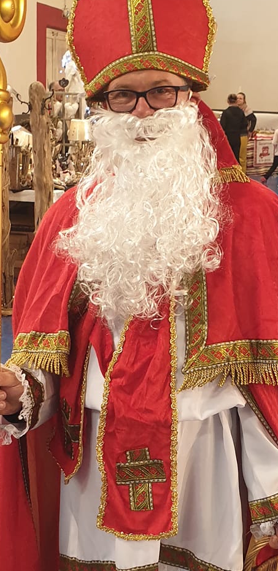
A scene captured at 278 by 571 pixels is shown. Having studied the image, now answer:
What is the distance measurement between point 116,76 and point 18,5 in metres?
0.20

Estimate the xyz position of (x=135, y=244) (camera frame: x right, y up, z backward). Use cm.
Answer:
(-1, 7, -158)

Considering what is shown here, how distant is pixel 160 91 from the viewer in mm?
1613

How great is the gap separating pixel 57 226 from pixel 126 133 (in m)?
0.24

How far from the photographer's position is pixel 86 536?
5.59 ft

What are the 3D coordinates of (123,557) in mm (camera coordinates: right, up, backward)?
(-29, -514, -1606)

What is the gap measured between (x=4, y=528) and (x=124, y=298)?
0.57 metres

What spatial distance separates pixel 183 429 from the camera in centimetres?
163

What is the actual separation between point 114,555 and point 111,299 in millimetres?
508

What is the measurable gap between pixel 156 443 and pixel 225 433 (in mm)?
145

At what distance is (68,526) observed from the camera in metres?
1.73

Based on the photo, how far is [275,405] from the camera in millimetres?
1596

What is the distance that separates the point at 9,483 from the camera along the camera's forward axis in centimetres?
176

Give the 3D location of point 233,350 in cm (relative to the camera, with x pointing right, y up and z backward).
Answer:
(17, -12, -158)

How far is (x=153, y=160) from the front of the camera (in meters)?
1.59

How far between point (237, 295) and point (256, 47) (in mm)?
17039

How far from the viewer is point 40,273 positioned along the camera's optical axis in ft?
5.73

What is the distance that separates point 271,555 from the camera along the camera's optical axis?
168 cm
